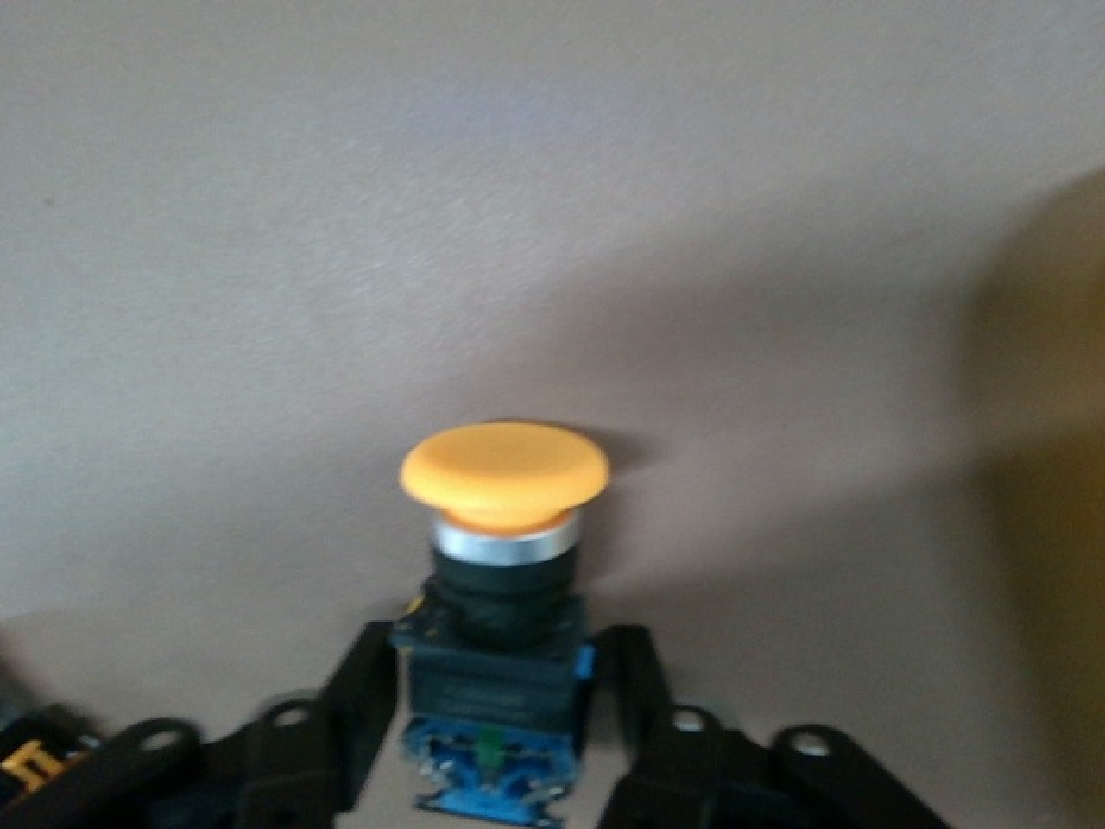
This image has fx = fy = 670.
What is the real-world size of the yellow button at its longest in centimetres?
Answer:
I'd put the yellow button at 3.9 centimetres.
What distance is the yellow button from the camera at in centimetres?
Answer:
I'd estimate 11.8 centimetres.
